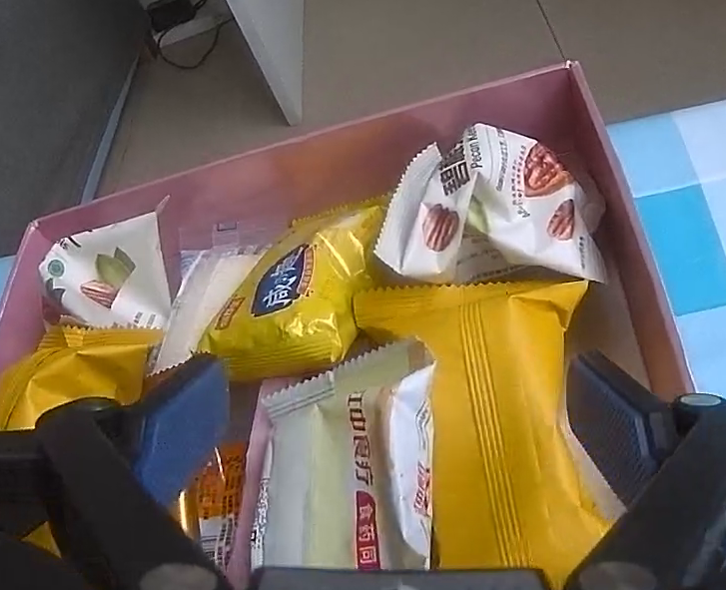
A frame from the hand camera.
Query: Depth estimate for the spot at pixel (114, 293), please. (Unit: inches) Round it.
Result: approx. 11 inches
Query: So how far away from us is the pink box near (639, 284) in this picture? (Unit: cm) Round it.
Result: approx. 21 centimetres
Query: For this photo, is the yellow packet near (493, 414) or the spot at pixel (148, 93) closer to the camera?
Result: the yellow packet near (493, 414)
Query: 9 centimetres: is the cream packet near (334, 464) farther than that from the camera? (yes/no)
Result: yes
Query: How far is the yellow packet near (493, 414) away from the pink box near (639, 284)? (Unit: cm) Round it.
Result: approx. 6 centimetres
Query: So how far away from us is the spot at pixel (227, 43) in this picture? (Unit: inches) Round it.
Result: approx. 41 inches
